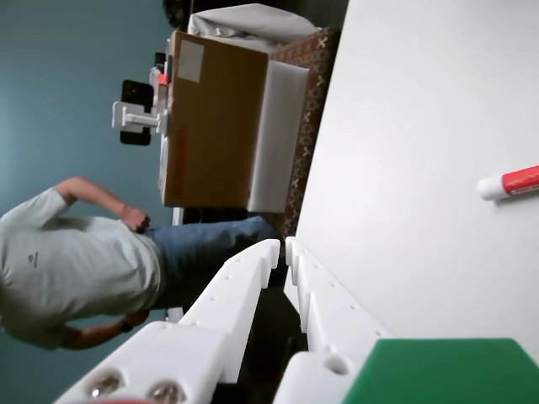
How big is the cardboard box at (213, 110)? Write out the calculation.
Actual span ≈ 46.2 cm
Edges: (207, 206), (219, 42)
Span in pixels = √((219 − 207)² + (206 − 42)²) = 164 px
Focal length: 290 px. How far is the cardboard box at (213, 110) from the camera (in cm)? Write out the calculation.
Depth = focal length × actual span / span in pixels = 290 × 46.2 / 164 = 81.7 cm
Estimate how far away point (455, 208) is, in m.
0.273
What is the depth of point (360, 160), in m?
0.405
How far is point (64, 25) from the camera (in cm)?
279.7
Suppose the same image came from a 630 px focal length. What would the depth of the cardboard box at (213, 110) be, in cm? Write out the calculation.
Depth = focal length × actual span / span in pixels = 630 × 46.2 / 164 = 177.5 cm
